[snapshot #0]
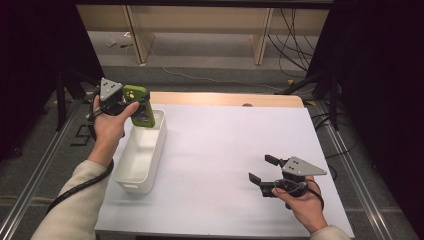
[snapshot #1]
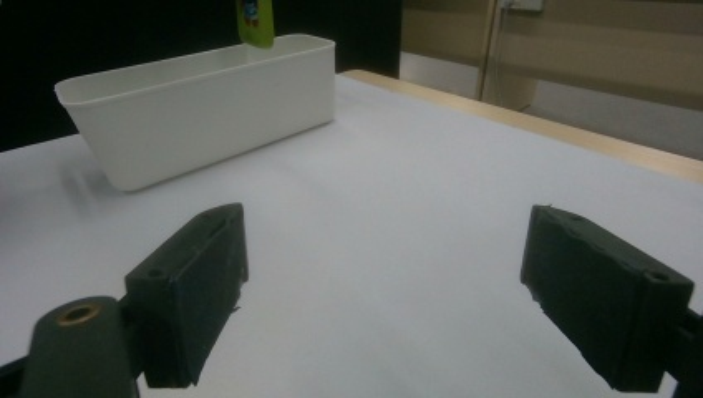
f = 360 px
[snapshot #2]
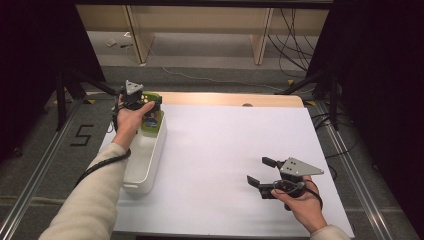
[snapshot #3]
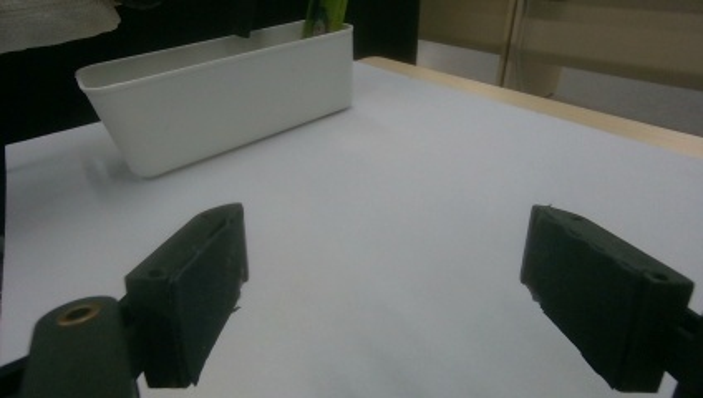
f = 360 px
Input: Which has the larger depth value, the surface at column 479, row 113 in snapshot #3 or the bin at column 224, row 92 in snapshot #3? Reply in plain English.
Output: I'd go with the surface at column 479, row 113 in snapshot #3.
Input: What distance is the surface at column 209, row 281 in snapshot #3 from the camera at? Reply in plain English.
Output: Roughly 0.072m from the viewpoint.
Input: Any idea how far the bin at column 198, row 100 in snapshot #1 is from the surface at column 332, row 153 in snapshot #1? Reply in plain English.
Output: Somewhere around 0.144m.
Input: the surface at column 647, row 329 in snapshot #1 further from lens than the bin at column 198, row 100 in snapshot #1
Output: No
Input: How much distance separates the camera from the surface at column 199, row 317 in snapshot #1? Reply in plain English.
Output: Around 0.070m.
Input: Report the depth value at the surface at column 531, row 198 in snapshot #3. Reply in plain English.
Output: Around 0.289m.
